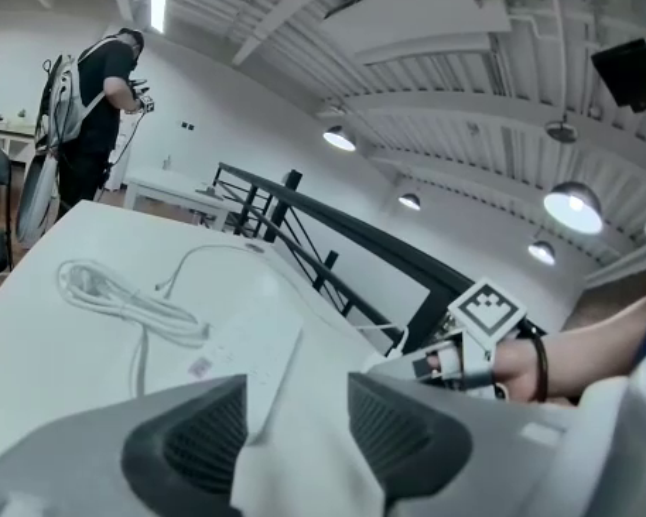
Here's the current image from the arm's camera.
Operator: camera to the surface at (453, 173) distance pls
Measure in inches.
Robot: 139.1 in.
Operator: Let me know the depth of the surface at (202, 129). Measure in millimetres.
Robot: 2777 mm.
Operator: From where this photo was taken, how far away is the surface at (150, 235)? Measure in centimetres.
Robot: 38.0 cm.
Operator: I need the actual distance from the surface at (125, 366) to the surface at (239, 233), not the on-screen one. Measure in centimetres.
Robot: 141.0 cm.
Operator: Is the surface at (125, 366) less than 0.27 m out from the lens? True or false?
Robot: True.
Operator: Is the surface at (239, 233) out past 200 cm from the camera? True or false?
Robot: False.
